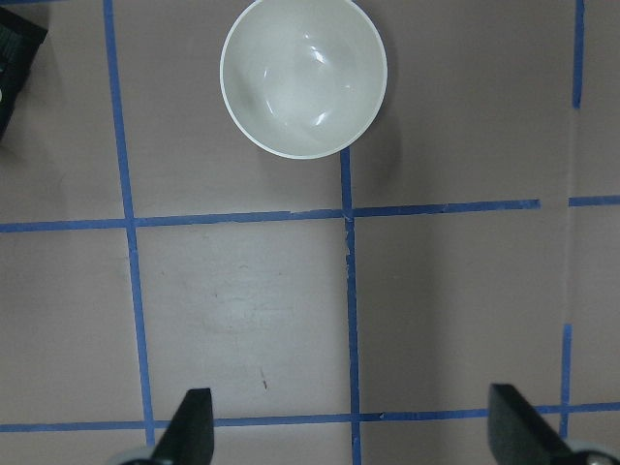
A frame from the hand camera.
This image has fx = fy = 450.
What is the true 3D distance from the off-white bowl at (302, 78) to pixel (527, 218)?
11.1 inches
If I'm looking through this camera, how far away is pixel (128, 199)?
19.1 inches
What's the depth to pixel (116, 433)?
20.7 inches
